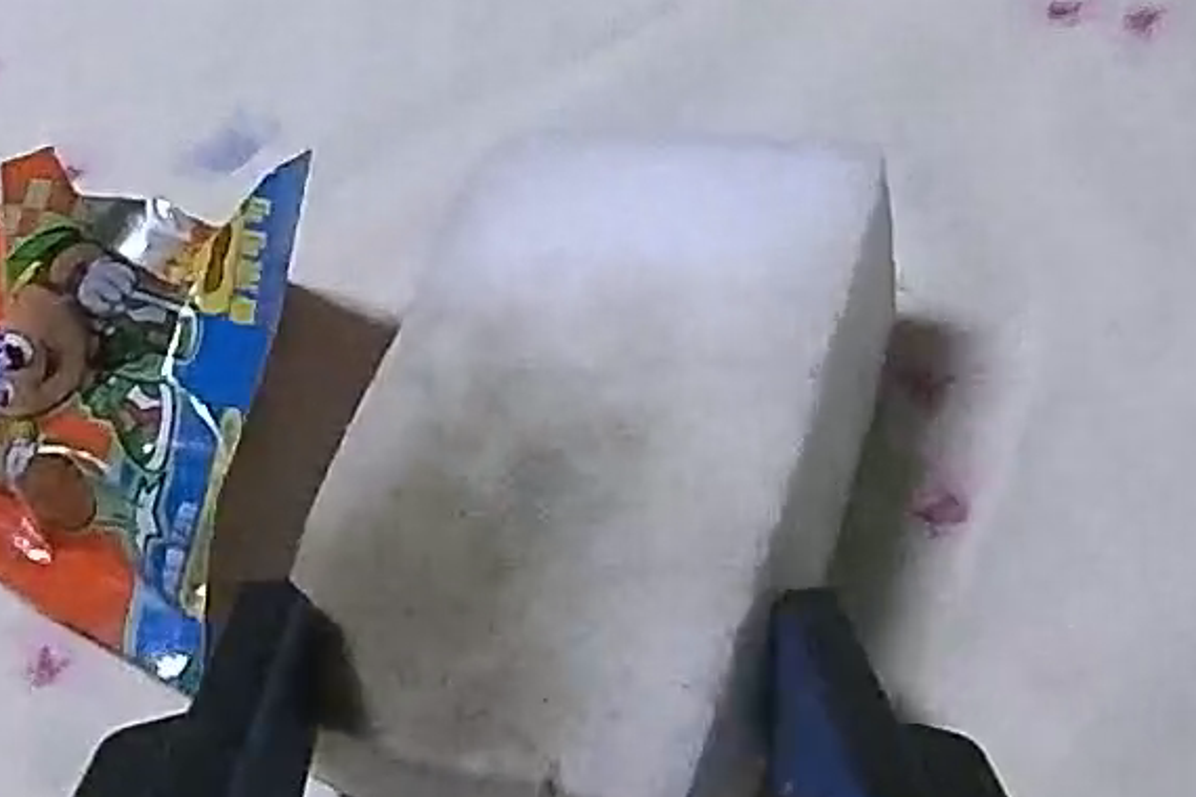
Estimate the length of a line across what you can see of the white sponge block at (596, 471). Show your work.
True size: about 5.2 cm
Endpoints: (359, 405), (834, 539)
Size in the image = sqrt((834 - 359)^2 + (539 - 405)^2) = 494 px
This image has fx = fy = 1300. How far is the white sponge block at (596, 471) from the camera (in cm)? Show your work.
Depth = focal length * true size / size in the image = 1300 * 5.2 / 494 = 13.7 cm
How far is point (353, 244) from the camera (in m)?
0.198
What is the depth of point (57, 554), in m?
0.163
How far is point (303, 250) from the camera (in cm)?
20.0
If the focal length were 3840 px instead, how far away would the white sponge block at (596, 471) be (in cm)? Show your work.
Depth = focal length * true size / size in the image = 3840 * 5.2 / 494 = 40.4 cm
